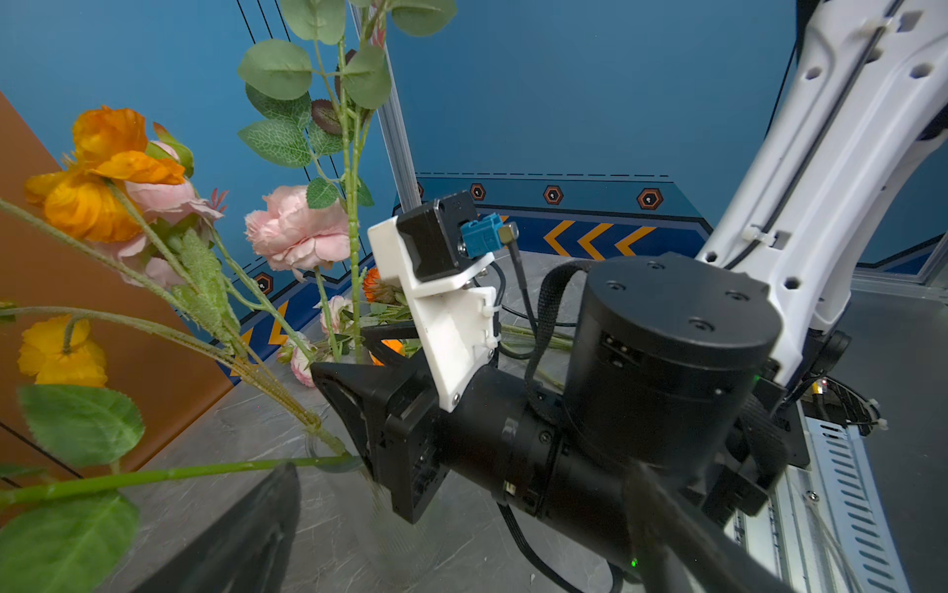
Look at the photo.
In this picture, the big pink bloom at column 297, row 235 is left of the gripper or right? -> left
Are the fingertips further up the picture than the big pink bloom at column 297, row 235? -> no
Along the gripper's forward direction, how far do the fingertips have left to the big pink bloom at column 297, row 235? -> 0.173 m
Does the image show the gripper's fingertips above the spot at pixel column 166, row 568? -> yes
